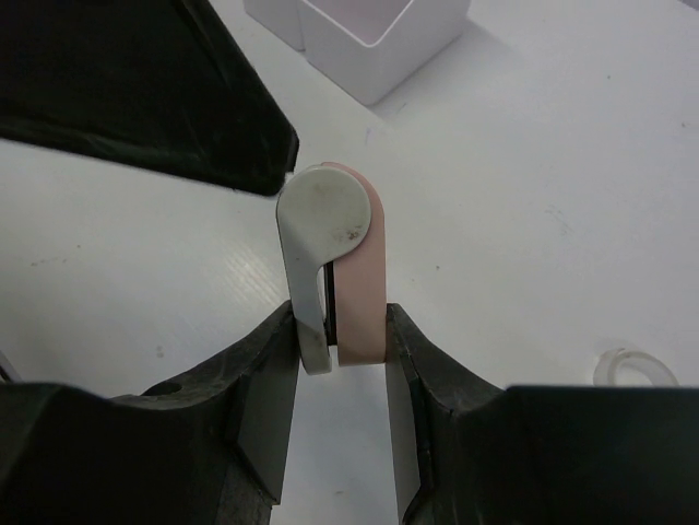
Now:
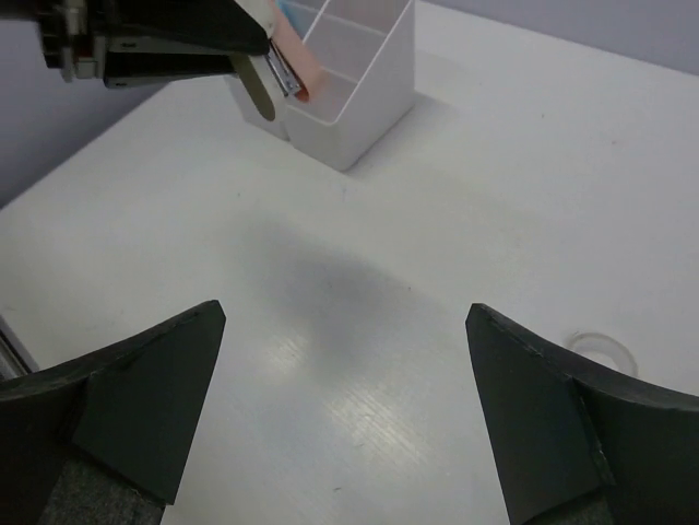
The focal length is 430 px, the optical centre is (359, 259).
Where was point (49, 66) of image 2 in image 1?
moved
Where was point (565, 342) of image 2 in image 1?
[602, 358]
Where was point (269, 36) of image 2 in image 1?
moved
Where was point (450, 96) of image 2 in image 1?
[505, 30]
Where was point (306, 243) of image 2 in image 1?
hidden
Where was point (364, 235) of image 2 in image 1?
[389, 193]
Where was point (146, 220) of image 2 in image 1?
hidden
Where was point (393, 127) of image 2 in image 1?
[434, 58]
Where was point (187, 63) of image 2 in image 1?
moved
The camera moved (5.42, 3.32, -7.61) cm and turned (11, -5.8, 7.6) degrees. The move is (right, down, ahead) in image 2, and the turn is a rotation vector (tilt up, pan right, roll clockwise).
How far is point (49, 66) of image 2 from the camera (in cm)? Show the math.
Same point in image 1: it moved, so can't triangulate
Depth ≈ 21.0 cm
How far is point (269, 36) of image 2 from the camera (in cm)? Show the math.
Same point in image 1: it moved, so can't triangulate
Depth ≈ 23.2 cm
